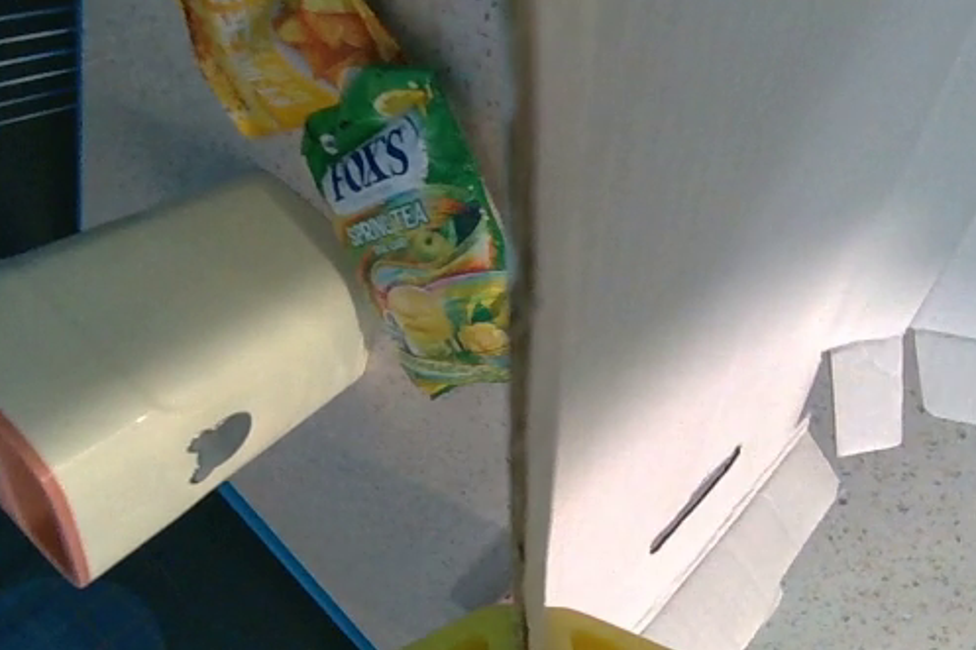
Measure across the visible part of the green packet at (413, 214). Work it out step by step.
Physical size ≈ 15.5 cm
Edge pixels: (355, 78), (483, 380)
Size in the image = √((483 − 355)² + (380 − 78)²) = 328 px
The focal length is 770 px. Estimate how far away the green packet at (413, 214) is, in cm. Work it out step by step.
Distance from the camera = focal length × physical size / size in the image = 770 × 15.5 / 328 = 36.4 cm
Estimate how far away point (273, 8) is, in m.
0.337
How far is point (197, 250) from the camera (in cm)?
39.9
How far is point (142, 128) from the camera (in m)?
0.526
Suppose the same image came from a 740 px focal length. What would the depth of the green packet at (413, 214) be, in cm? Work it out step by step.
Distance from the camera = focal length × physical size / size in the image = 740 × 15.5 / 328 = 35.0 cm
